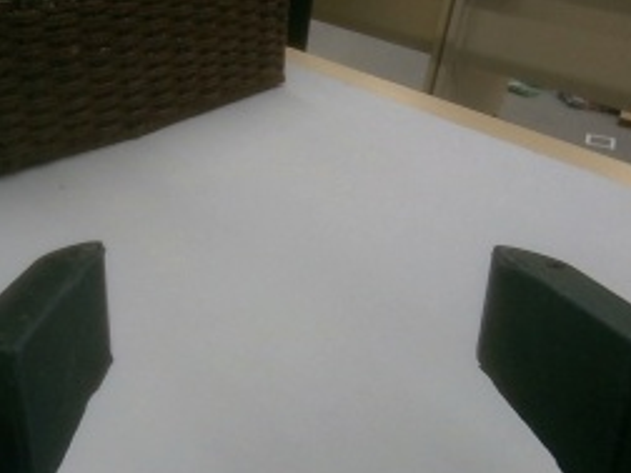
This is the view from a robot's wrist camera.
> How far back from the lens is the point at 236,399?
Approx. 23.1 centimeters.
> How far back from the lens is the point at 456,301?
Approx. 30.2 centimeters.
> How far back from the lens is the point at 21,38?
Approx. 32.4 centimeters.
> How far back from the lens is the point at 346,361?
Approx. 25.6 centimeters.
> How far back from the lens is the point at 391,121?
Approx. 48.9 centimeters.
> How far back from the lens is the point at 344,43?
Approx. 170.3 centimeters.
